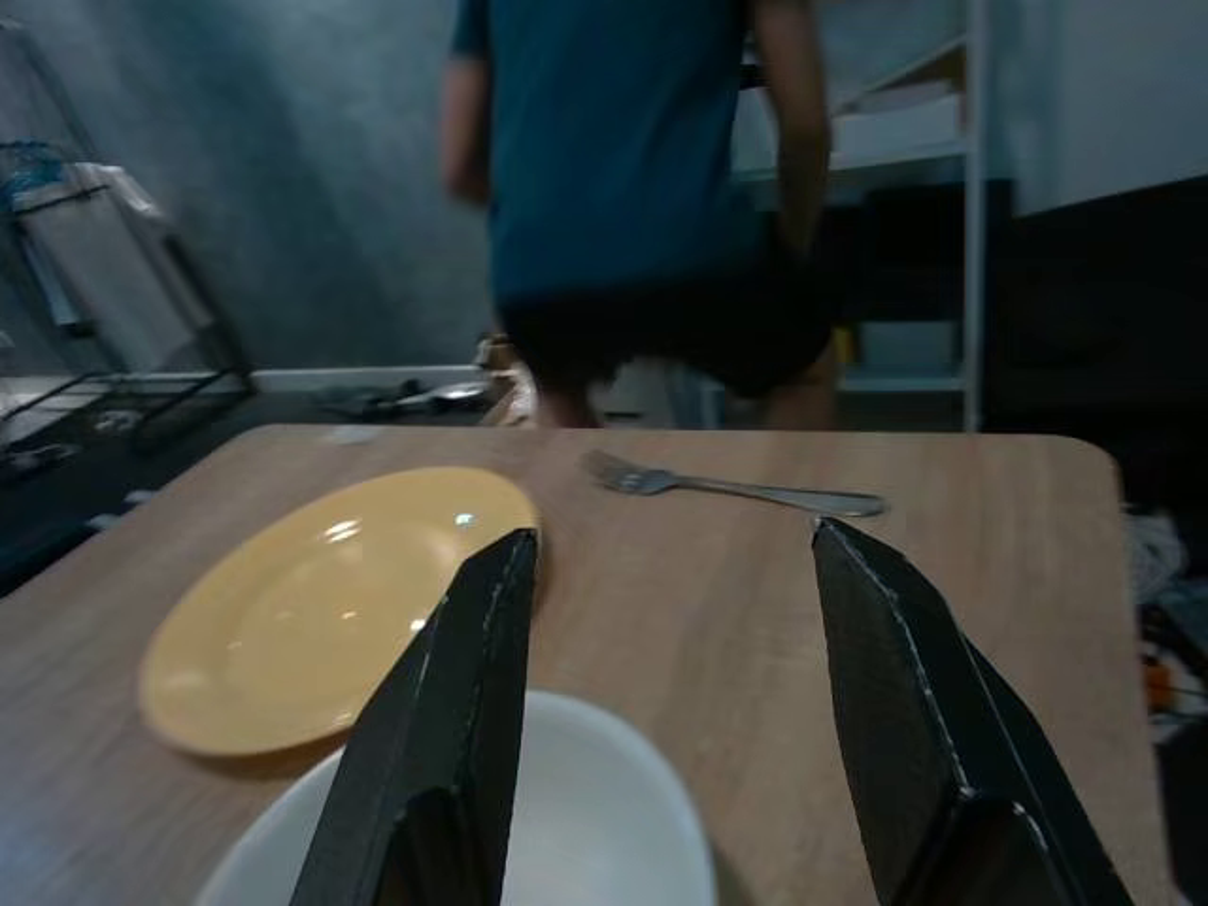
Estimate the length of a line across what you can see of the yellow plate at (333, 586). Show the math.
Real size ~ 21.4 cm
Edge pixels: (183, 752), (444, 466)
Size in the image = sqrt((444 - 183)**2 + (752 - 466)**2) = 387 px
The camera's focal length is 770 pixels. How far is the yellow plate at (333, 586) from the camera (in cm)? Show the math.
Depth = focal length * real size / size in the image = 770 * 21.4 / 387 = 42.6 cm
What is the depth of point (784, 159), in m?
0.991
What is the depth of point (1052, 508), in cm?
36.6
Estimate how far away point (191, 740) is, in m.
0.354
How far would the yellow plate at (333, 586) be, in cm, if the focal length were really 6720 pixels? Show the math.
Depth = focal length * real size / size in the image = 6720 * 21.4 / 387 = 371.6 cm
